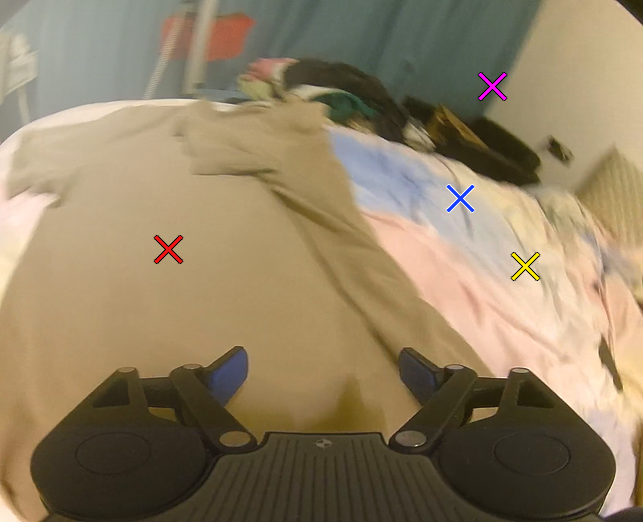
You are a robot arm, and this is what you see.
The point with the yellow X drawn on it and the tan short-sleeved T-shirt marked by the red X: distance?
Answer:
49.3 cm
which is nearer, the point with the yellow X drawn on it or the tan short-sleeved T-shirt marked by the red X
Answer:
the tan short-sleeved T-shirt marked by the red X
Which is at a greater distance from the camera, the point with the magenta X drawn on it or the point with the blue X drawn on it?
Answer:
the point with the magenta X drawn on it
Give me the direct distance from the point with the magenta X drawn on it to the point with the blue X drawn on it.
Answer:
159.3 cm
